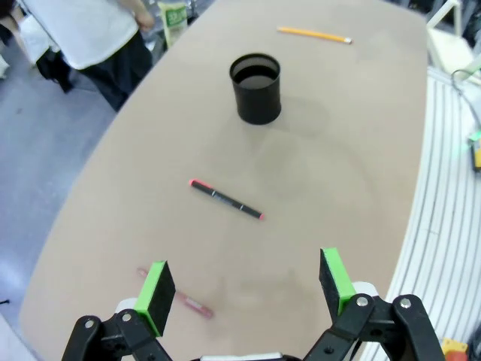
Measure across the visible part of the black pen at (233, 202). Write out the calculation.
Actual size ≈ 13.8 cm
Endpoints: (190, 180), (263, 218)
Apparent size = √((263 − 190)² + (218 − 180)²) = 82 px
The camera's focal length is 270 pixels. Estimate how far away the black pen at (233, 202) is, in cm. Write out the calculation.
Distance from the camera = focal length × actual size / apparent size = 270 × 13.8 / 82 = 45.4 cm
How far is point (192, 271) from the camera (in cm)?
40.6
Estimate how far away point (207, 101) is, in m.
0.520
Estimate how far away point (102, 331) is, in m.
0.090
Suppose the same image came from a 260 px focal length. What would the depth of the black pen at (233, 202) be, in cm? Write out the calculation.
Distance from the camera = focal length × actual size / apparent size = 260 × 13.8 / 82 = 43.8 cm
